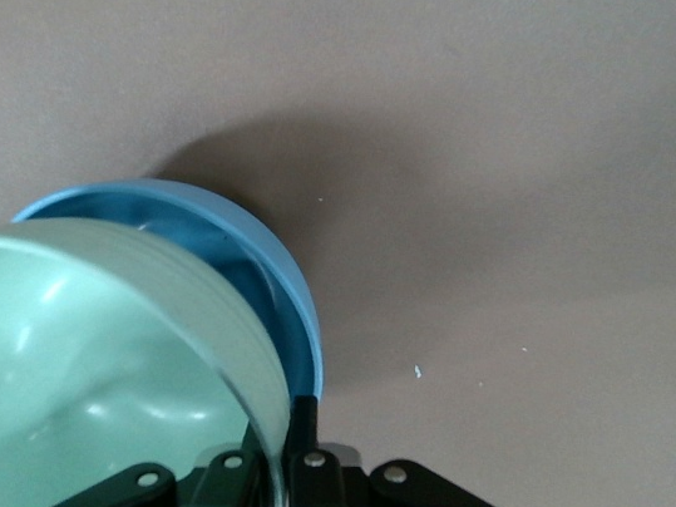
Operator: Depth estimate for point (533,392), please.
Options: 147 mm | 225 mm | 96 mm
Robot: 225 mm
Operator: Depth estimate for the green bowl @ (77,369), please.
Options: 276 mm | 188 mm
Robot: 188 mm
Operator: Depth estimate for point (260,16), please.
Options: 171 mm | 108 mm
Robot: 171 mm
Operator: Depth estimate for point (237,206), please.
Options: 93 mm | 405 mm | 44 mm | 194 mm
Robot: 194 mm
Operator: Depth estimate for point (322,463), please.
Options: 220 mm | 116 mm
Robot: 116 mm
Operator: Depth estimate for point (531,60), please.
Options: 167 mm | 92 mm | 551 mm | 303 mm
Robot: 167 mm
